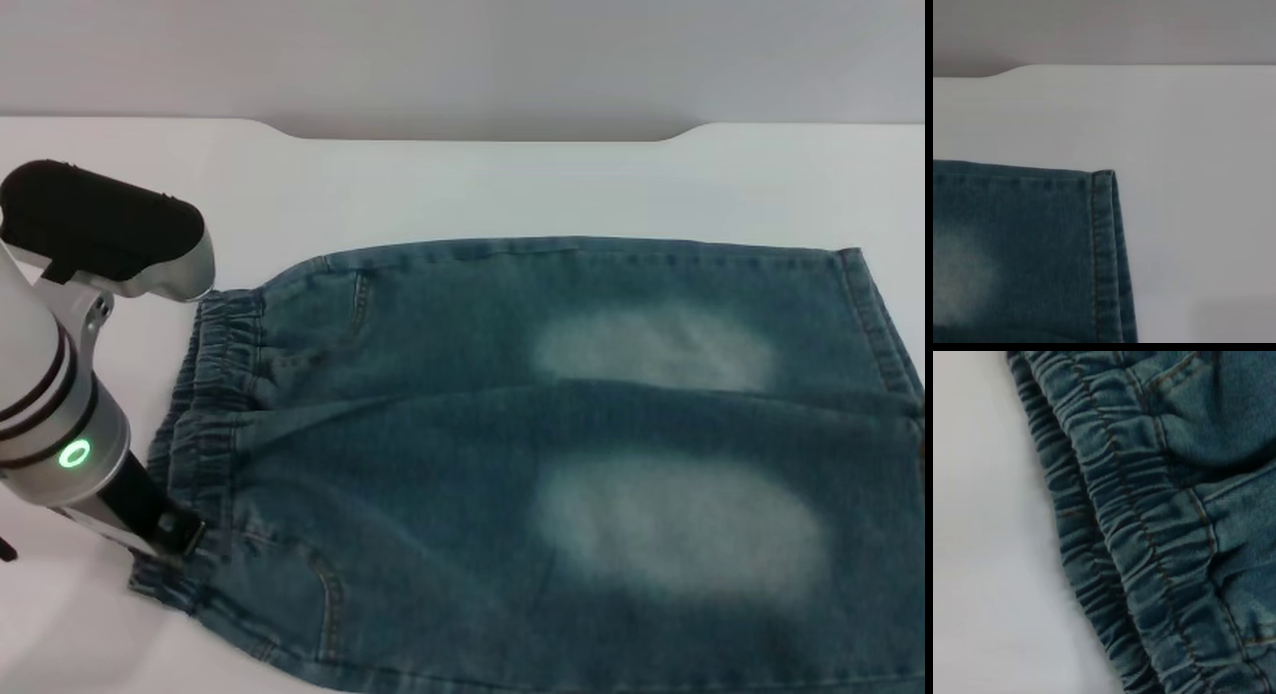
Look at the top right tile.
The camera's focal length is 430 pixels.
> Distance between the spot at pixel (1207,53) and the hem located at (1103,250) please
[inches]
9.7 inches
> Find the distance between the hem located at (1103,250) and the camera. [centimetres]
31.5 centimetres
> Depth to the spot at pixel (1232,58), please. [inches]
17.9 inches
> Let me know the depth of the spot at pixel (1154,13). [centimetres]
40.8 centimetres
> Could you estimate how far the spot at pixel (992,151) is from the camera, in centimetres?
37.8 centimetres
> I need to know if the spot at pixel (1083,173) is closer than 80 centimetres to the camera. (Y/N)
Y
